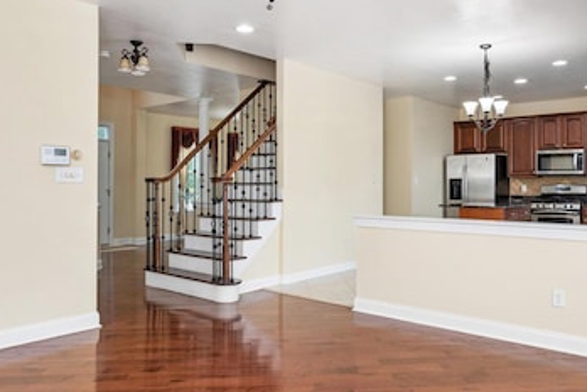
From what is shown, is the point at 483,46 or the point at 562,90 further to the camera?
the point at 562,90

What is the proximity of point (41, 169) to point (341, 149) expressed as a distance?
149 inches

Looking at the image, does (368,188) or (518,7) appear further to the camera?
(368,188)

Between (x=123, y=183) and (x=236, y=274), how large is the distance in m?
4.50

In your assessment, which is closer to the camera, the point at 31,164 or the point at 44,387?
the point at 44,387

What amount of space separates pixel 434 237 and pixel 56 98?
3.22 meters

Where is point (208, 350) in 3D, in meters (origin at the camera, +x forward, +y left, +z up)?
(3.59, 0.59, -1.09)

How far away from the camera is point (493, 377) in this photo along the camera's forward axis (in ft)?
9.88

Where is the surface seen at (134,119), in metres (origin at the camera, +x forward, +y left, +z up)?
(9.18, 2.88, 1.41)

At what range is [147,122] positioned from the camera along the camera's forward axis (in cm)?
954

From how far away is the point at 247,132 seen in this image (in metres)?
7.28

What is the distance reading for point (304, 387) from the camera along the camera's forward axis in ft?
9.53

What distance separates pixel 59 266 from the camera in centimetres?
399

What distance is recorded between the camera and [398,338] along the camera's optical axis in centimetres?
381

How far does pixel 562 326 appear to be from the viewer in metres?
3.46

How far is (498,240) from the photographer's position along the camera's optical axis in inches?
149

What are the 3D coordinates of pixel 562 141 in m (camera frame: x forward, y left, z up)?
(7.59, -4.24, 0.87)

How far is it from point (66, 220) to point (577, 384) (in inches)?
148

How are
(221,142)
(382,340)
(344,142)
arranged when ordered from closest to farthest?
1. (382,340)
2. (344,142)
3. (221,142)

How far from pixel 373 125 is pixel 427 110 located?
1.66 meters

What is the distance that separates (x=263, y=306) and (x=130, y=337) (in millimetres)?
1347

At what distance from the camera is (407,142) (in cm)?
808

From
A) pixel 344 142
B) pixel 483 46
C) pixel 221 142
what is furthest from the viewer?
pixel 221 142
